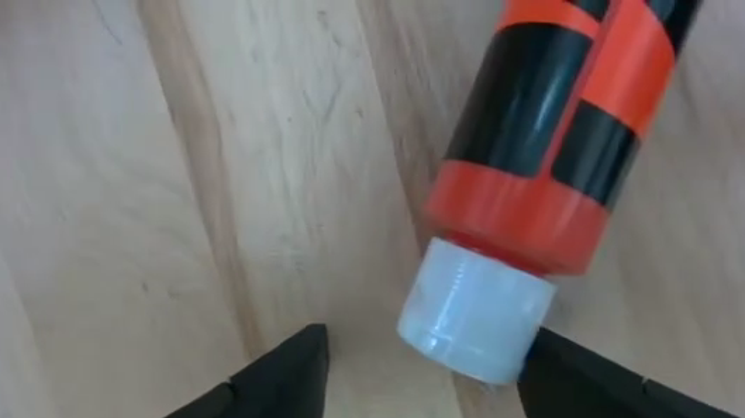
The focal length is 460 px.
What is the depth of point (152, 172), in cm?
10.3
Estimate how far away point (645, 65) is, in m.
0.073
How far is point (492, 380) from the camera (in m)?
0.085
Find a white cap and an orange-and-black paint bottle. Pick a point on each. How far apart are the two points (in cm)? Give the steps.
White cap: pixel (478, 303), depth ≈ 8.1 cm
Orange-and-black paint bottle: pixel (585, 54), depth ≈ 7.2 cm
Difference across the image ≈ 4.4 cm
Depth difference = 8.1 - 7.2 = 0.9 cm
Distance = sqrt(difference across the image^2 + depth difference^2) = sqrt(4.4^2 + 0.9^2) = 4.5 cm
